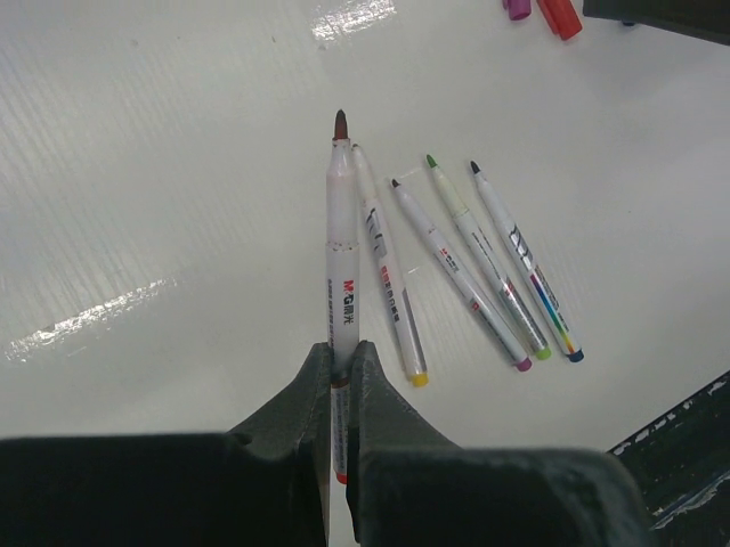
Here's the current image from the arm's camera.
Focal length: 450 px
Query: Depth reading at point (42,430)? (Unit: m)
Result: 0.194 meters
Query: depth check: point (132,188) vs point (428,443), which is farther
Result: point (132,188)
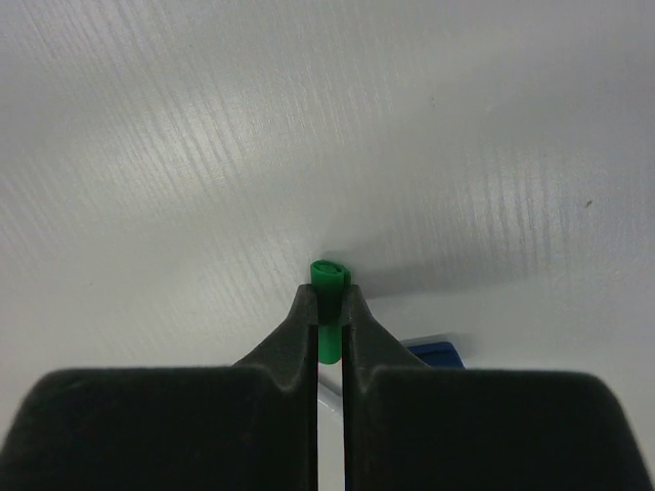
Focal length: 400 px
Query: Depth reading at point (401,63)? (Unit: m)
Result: 0.115 meters
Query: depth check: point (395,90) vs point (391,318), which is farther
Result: point (391,318)
